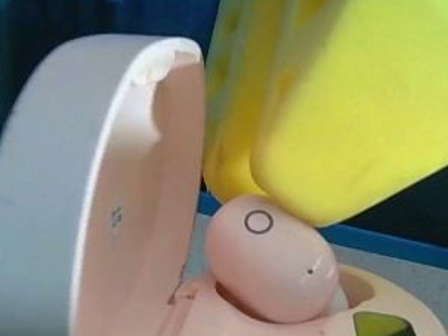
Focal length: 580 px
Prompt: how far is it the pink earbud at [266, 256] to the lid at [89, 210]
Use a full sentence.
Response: A string stretched from the pink earbud at [266, 256] to the lid at [89, 210] would measure 40 millimeters.

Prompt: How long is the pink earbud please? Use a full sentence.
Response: Along its longest axis, the pink earbud measures 22 millimeters.

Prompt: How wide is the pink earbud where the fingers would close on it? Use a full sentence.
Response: The width across the pink earbud works out to 15 millimeters.

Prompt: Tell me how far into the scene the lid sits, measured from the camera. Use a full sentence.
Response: The range from the camera to the lid is 42 millimeters.

